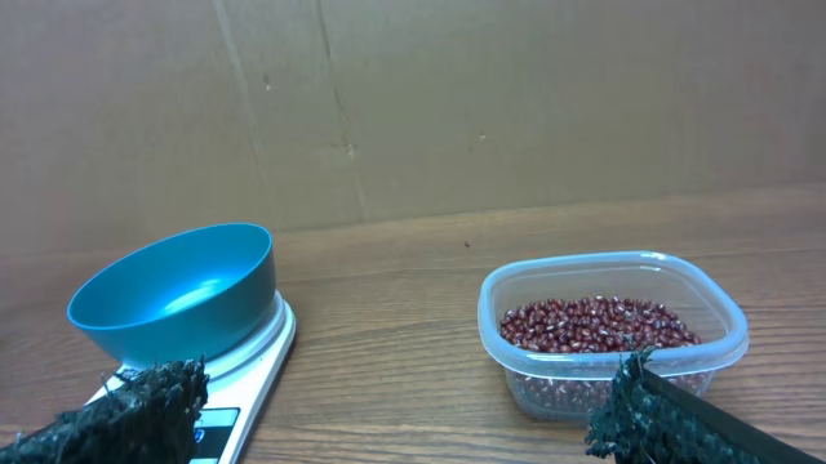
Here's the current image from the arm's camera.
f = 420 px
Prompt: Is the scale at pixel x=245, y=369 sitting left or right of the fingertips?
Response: Left

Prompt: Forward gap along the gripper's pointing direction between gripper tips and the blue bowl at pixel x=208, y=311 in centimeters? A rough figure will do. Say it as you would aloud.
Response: Nineteen centimetres

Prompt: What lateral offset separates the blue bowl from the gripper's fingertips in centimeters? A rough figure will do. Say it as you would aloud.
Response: Left: fifteen centimetres

